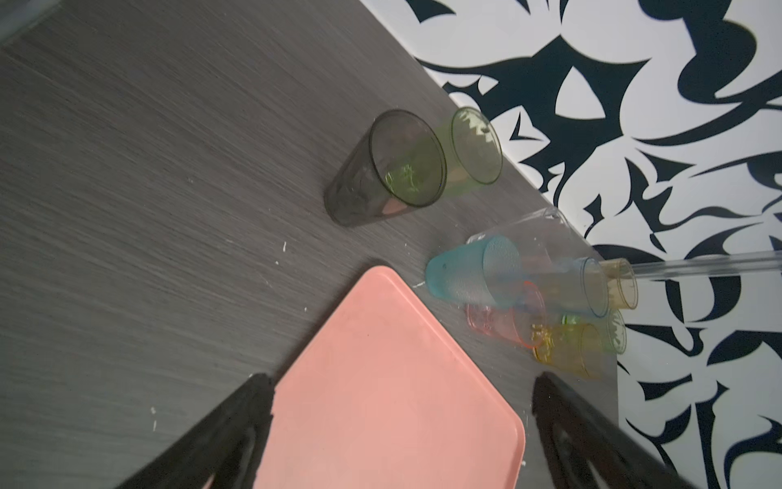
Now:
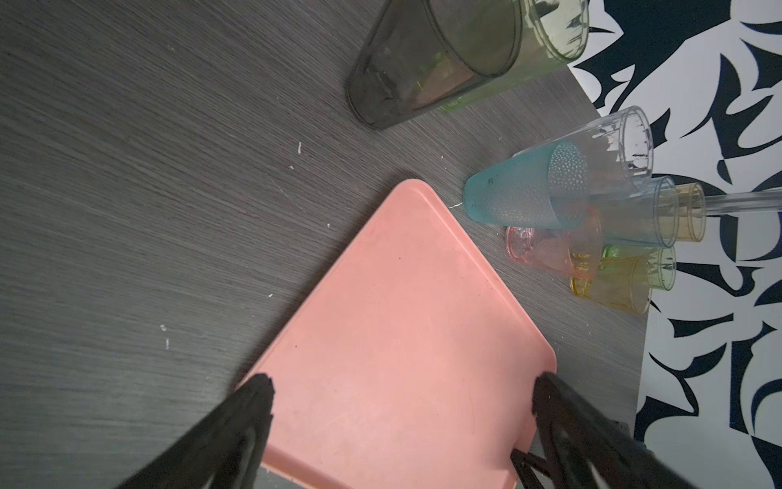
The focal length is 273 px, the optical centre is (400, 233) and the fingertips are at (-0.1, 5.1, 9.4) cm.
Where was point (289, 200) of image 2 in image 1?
[273, 290]
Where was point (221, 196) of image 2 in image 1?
[216, 290]
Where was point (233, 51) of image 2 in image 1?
[238, 178]
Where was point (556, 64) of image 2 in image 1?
[478, 187]
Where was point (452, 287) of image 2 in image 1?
[417, 360]
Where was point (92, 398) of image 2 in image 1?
[80, 483]
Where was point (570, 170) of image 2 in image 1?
[503, 259]
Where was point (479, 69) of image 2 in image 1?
[412, 201]
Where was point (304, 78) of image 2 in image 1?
[291, 192]
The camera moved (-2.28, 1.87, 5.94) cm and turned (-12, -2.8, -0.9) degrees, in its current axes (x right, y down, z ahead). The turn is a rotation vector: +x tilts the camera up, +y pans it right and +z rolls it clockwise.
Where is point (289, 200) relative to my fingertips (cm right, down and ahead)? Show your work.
Match in image 1: (273, 290)
Lens distortion: small, but non-square pixels can throw off triangulation
Depth by eye ≈ 23.3 cm
Right of the camera = (x − centre x) × depth ÷ focal length = (289 − 400) × 23.3 ÷ 273 = -9.5 cm
Down from the camera = (y − centre y) × depth ÷ focal length = (200 − 233) × 23.3 ÷ 273 = -2.8 cm
From the fingertips = (right, down, depth) − fingertips = (-9.5, -2.8, 23.3) − (-0.1, 5.1, 9.4) = (-9.4, -7.9, 13.9) cm
Would the fingertips close on that exact spot? no
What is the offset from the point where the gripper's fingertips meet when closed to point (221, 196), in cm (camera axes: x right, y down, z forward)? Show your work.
Match in image 1: (216, 290)
Lens distortion: small, but non-square pixels can throw off triangulation
Depth by eye ≈ 20.7 cm
Right of the camera ≈ -13.7 cm
Down from the camera ≈ -2.7 cm
From the fingertips = (right, down, depth) − fingertips = (-13.7, -2.7, 20.7) − (-0.1, 5.1, 9.4) = (-13.6, -7.8, 11.3) cm
Would the fingertips close on that exact spot? no
